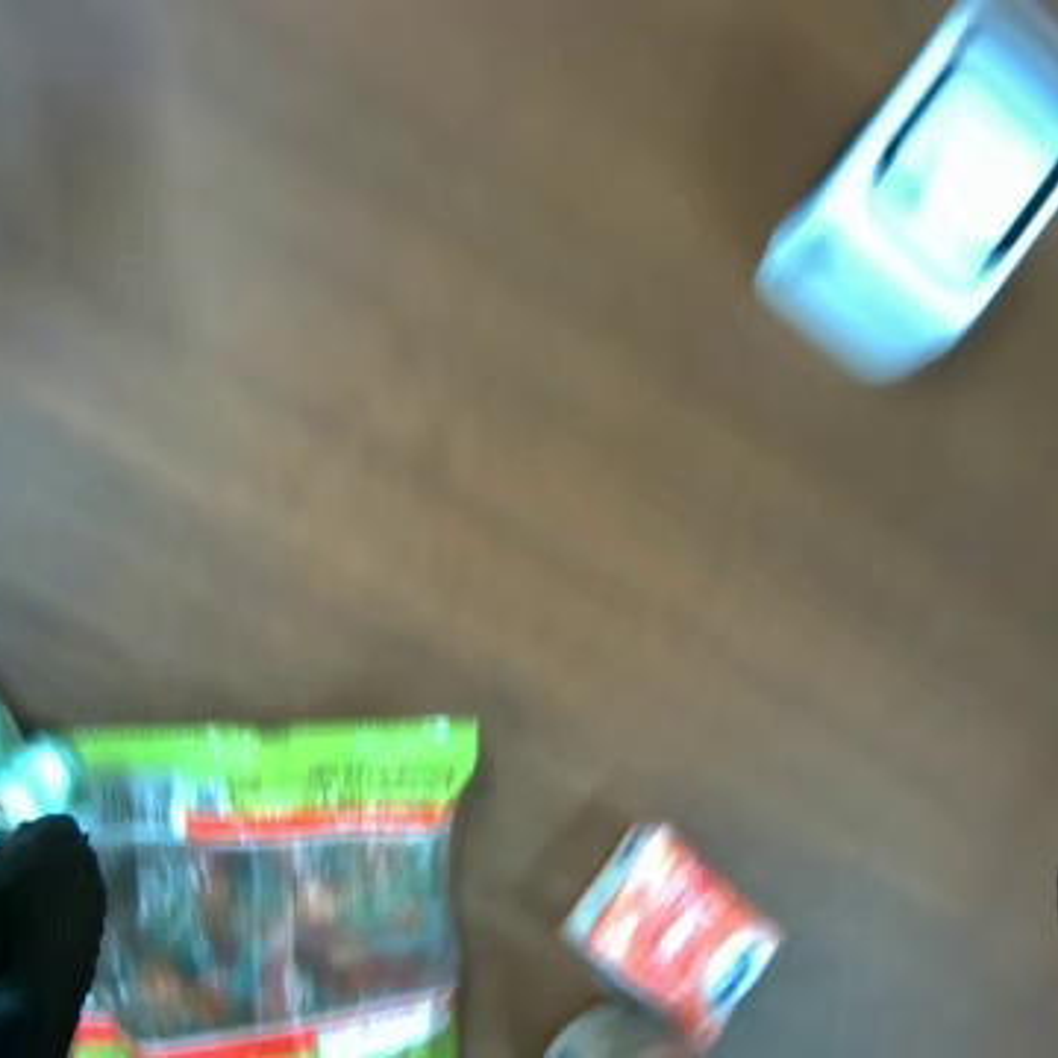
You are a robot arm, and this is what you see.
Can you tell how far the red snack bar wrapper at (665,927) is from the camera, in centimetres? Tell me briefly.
Maybe 36.6 centimeters.

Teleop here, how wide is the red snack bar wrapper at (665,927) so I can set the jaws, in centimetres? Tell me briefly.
Somewhere near 5.4 centimeters.

